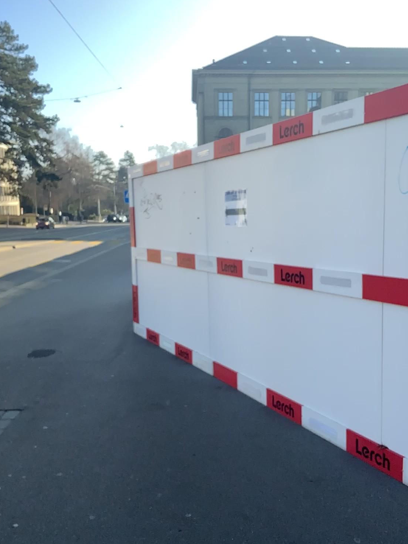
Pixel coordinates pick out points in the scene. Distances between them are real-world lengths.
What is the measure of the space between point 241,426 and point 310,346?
756mm

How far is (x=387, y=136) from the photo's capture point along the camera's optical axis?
3.18 meters

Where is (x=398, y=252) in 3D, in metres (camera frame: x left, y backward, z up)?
(-1.05, -3.18, 0.11)

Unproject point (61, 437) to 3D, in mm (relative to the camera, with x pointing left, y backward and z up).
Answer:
(974, -4036, -1134)

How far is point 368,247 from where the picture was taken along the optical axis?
341cm

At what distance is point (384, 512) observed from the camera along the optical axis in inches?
113

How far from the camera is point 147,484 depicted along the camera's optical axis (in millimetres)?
3278

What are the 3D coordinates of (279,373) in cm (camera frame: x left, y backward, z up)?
(-57, -440, -77)

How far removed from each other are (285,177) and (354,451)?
6.25ft

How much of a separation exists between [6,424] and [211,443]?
5.18 ft

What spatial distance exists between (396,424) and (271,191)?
192cm

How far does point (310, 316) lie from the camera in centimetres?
401

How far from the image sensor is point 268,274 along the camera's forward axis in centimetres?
448

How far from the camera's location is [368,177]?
3375 millimetres

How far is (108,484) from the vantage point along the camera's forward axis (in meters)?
3.30

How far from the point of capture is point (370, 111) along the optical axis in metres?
3.25

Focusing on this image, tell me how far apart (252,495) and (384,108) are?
7.15ft

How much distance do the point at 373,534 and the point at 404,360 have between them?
36.9 inches
